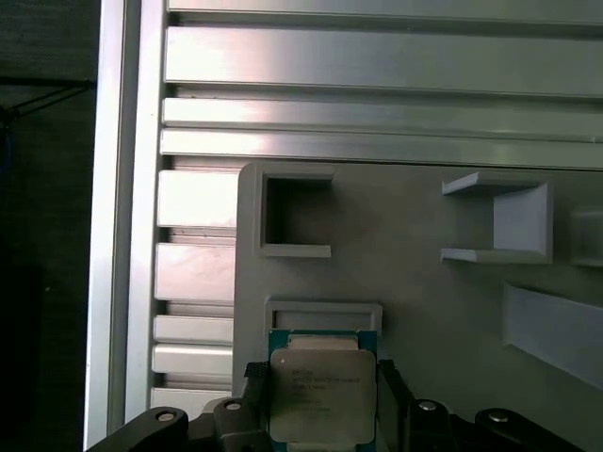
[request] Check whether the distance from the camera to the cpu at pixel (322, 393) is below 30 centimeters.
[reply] yes
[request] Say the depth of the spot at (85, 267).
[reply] 105.4 centimeters
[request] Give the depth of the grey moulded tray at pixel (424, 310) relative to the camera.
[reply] 19.5 centimeters
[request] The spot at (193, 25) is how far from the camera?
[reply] 20.8 centimeters
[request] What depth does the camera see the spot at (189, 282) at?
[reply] 20.4 centimeters
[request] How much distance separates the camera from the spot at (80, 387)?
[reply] 104.5 centimeters
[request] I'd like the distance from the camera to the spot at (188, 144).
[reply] 20.5 centimeters
